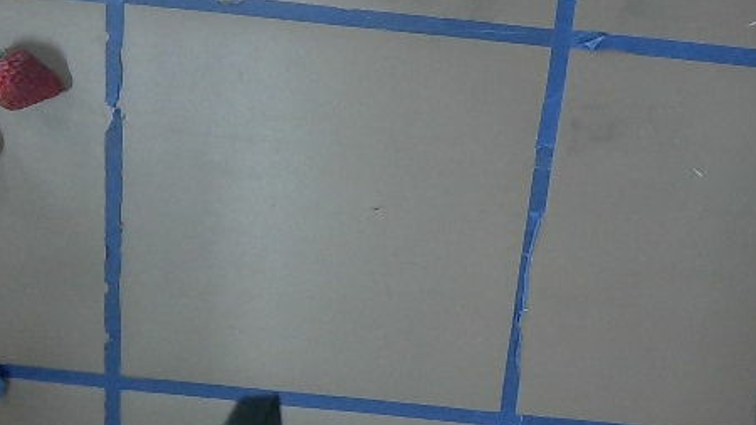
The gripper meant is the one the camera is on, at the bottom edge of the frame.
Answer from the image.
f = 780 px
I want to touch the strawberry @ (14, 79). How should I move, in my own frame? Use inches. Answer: The move is 9.6 inches left, 2.3 inches up and 9.8 inches forward.
